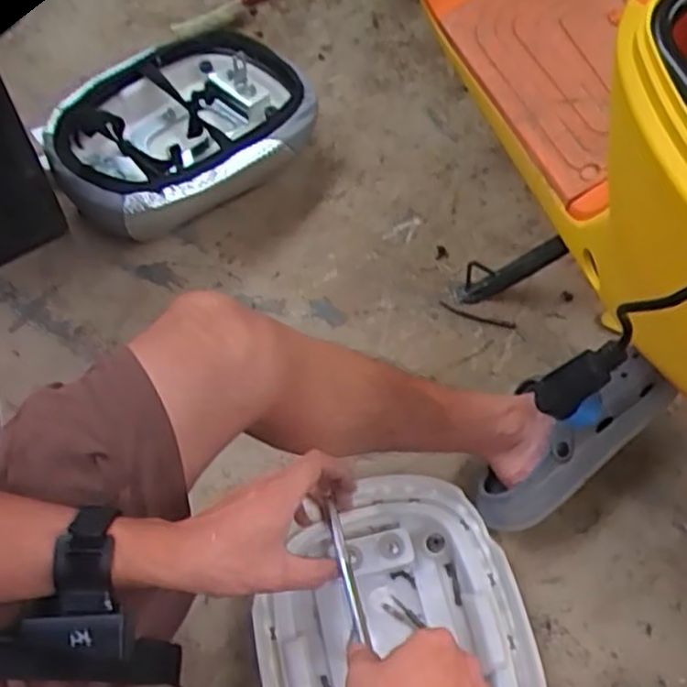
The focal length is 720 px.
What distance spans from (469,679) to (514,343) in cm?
56.3

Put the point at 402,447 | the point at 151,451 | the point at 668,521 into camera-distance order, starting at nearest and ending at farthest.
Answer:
the point at 151,451, the point at 402,447, the point at 668,521

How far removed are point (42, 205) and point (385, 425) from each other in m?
0.524

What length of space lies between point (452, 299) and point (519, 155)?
8.29 inches

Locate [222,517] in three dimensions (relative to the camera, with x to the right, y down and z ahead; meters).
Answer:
(-0.082, 0.117, 0.485)

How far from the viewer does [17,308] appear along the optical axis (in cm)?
92.4

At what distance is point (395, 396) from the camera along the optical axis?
0.705 meters

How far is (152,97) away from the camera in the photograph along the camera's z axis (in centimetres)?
97.4

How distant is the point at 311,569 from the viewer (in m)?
0.504

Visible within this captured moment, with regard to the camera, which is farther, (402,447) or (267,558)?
(402,447)

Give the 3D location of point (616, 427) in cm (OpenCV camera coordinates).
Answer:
(29.3, 9.0, 77.3)

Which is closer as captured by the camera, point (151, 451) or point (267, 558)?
point (267, 558)

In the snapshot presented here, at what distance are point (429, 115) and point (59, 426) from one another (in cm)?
75.5

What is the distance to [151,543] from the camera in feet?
1.548

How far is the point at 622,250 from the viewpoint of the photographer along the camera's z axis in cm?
65.3

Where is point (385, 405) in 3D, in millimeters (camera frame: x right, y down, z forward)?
(40, 60, 700)

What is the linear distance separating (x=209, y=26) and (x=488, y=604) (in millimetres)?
872

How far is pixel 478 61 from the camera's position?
85.5 cm

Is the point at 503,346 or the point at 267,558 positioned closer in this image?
the point at 267,558

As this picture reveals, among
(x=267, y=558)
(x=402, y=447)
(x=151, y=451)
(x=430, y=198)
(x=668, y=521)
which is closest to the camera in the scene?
(x=267, y=558)

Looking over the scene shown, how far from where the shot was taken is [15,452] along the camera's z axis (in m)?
0.523

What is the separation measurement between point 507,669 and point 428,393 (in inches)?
11.26

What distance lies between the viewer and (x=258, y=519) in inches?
18.92
